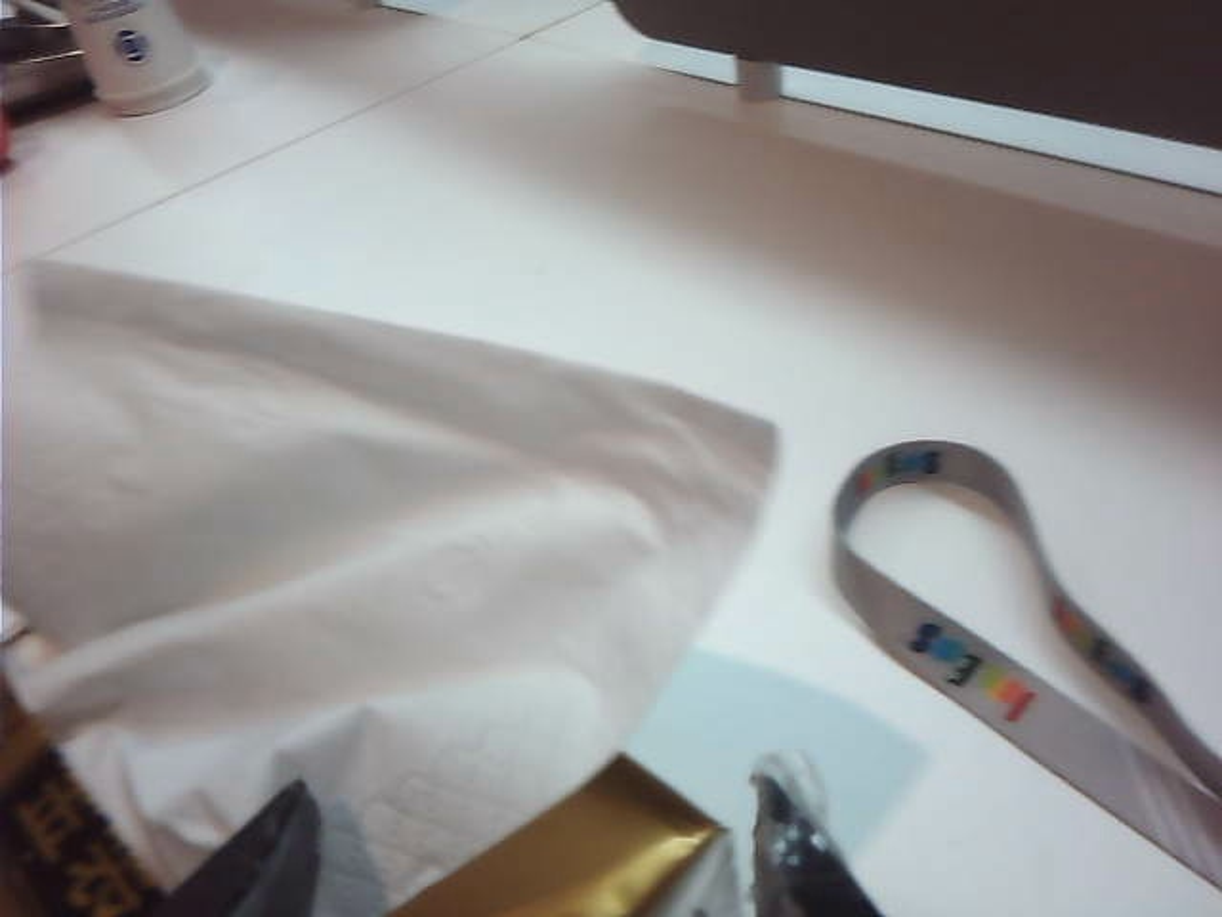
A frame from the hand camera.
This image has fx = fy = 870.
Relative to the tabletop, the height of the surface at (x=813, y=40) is 3 centimetres.
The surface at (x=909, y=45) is 4 centimetres above the tabletop.
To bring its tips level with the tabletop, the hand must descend 9 centimetres.
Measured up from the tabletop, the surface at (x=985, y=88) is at 3 centimetres.
